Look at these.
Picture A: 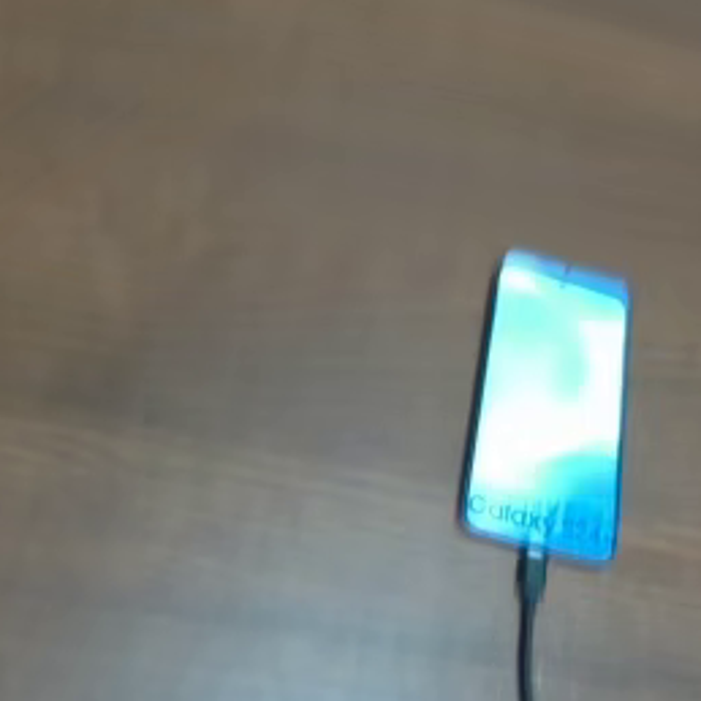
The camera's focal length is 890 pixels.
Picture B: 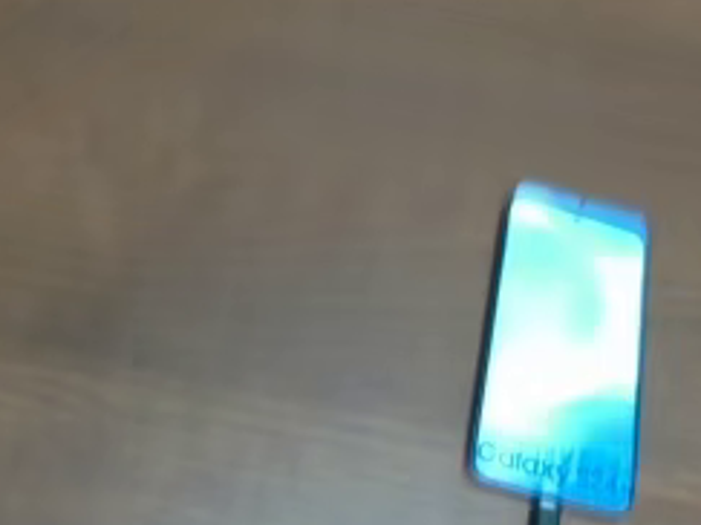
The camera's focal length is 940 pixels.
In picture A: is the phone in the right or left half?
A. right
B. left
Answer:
A. right
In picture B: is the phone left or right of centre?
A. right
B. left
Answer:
A. right
